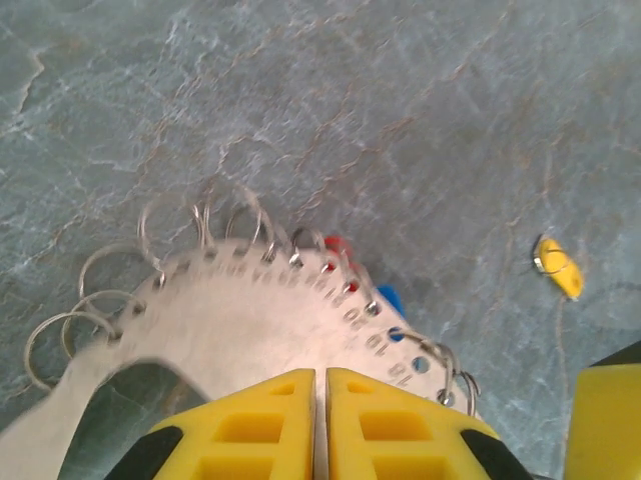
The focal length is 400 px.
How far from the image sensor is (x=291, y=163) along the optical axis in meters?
0.155

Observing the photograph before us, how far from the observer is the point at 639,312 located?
0.985ft

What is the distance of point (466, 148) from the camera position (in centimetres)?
21.3

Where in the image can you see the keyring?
(239,310)

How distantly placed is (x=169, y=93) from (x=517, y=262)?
0.655 ft

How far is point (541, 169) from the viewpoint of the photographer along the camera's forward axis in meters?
0.251

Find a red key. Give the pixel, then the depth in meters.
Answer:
[338, 244], 0.162 meters

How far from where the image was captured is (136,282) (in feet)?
0.398

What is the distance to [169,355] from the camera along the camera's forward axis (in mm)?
118

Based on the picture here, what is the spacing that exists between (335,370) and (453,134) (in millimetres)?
163

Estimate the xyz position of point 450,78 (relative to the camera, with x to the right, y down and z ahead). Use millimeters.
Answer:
(73, -88, 213)

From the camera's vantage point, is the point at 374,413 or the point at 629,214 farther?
the point at 629,214

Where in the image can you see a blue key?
[391,298]

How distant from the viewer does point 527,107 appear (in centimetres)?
25.1

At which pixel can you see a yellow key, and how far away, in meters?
(558,268), 0.239 meters

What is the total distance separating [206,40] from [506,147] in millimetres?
179

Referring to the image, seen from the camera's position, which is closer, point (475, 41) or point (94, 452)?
point (94, 452)

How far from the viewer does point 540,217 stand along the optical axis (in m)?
0.244

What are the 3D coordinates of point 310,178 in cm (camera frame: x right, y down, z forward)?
(-0.2, -2.5, 15.9)

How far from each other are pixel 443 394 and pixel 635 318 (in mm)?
253

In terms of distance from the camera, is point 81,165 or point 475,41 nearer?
point 81,165

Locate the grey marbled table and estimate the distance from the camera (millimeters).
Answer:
(401, 100), 191 millimeters
